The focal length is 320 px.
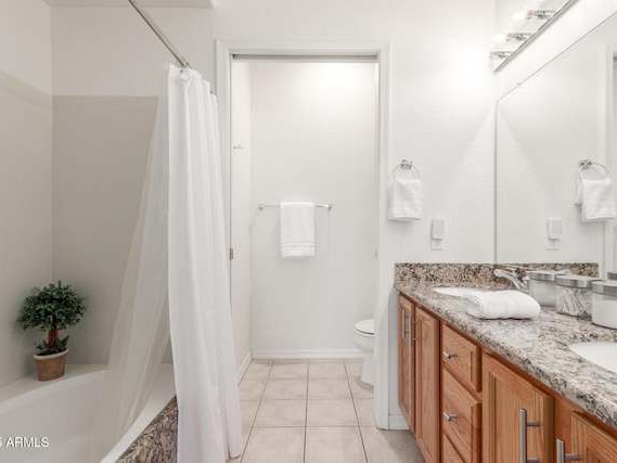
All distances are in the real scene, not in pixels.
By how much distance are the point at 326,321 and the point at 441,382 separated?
5.54 feet

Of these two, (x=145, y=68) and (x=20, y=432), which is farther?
(x=145, y=68)

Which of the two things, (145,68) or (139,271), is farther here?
(145,68)

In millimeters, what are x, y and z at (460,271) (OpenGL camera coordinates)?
(884, -234, -1830)

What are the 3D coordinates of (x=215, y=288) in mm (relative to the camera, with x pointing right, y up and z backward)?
(-417, -258, -1447)

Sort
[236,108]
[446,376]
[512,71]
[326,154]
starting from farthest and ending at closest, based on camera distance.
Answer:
[326,154], [236,108], [512,71], [446,376]

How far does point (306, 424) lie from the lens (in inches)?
73.4

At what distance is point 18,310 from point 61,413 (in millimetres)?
520

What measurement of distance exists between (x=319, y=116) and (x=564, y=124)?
192 cm

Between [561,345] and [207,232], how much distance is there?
4.04 feet

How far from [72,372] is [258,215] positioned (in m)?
1.67

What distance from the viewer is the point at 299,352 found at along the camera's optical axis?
2877mm

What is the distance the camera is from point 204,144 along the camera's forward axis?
1.39m

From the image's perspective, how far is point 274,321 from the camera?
2884 millimetres

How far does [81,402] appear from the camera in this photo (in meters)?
1.53

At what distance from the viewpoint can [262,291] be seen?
2.88 metres

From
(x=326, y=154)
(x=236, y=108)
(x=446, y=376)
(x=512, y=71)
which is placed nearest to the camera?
(x=446, y=376)

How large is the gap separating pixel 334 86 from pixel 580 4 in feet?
6.08

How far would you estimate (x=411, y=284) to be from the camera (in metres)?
1.77

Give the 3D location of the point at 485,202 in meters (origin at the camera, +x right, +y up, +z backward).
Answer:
(1.04, 0.17, -1.85)

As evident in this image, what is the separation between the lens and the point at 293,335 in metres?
2.88

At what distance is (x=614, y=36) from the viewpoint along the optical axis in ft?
3.53

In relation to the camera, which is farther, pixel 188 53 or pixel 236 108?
pixel 236 108
